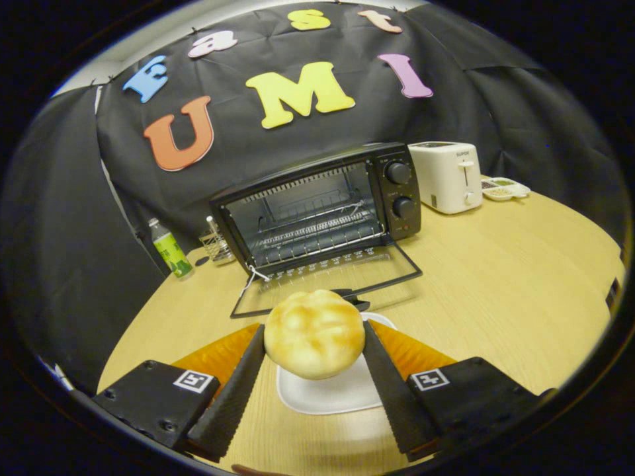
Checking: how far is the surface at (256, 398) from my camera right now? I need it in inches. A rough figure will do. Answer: 6 in
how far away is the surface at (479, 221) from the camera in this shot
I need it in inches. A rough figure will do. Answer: 14 in
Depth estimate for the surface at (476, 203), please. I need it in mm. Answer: 370 mm
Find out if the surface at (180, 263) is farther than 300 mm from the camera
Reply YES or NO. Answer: YES
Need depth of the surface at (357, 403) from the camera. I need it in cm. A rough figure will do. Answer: 13 cm
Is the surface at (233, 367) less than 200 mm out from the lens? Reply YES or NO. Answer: YES
